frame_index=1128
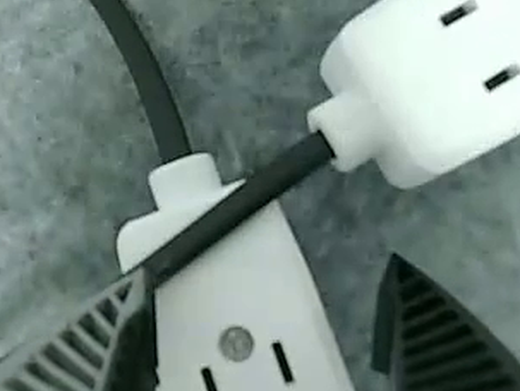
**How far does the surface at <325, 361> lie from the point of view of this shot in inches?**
5.3

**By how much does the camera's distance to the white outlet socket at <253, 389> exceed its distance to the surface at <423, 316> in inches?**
1.0

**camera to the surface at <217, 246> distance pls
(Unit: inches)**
5.4

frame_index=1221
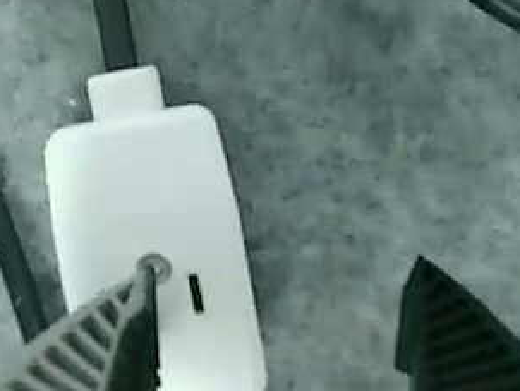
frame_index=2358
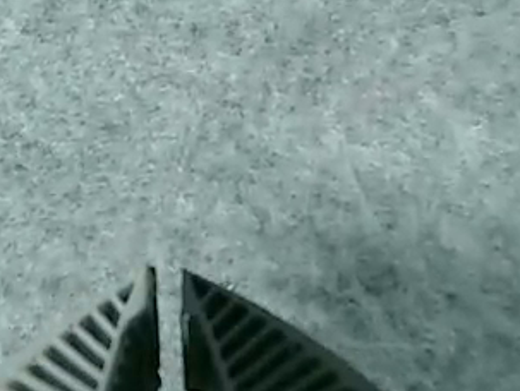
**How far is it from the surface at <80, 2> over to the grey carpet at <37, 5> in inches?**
0.4

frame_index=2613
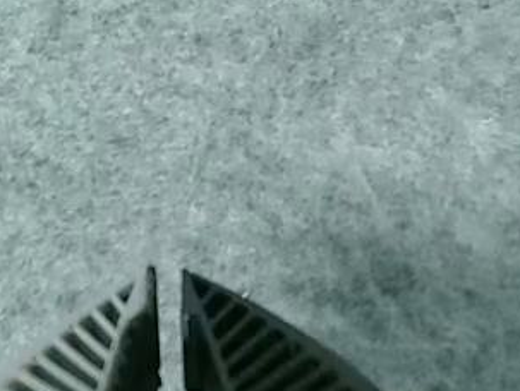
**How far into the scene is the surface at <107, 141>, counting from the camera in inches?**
6.5

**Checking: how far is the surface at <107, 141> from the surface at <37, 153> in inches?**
0.6

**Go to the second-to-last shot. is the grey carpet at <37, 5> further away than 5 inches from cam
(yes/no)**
yes

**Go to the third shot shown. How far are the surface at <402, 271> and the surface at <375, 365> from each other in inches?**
0.7

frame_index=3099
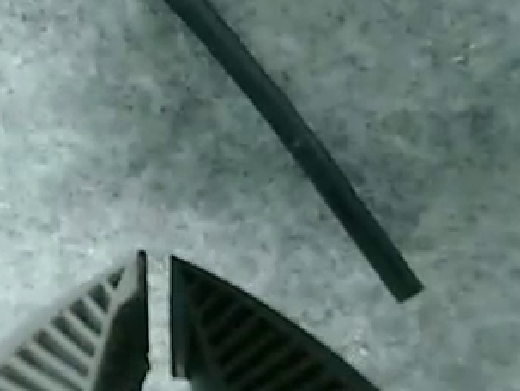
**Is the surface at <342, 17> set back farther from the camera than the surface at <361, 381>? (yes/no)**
yes

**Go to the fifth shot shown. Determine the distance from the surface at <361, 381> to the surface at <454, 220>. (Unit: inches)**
1.9

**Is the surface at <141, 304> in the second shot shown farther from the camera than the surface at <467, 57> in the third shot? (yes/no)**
no

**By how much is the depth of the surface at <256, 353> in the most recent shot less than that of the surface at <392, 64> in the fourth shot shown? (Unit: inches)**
2.3

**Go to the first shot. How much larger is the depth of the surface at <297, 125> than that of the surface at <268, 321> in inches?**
1.3

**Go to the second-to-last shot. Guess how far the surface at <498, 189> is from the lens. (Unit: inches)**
6.1

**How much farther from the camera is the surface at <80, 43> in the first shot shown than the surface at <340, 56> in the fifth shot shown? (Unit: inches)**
1.6

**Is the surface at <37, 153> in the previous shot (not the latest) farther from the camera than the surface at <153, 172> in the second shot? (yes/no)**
yes

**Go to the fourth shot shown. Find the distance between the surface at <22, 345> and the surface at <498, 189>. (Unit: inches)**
3.9

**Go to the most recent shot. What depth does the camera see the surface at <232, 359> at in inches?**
4.1

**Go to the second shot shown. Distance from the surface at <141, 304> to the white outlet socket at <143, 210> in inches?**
0.8

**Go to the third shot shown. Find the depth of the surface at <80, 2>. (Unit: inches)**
6.7

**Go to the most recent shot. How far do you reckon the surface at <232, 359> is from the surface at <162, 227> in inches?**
1.6

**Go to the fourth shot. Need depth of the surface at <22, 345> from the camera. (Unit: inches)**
6.3

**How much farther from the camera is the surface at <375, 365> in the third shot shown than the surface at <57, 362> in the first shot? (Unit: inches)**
2.1

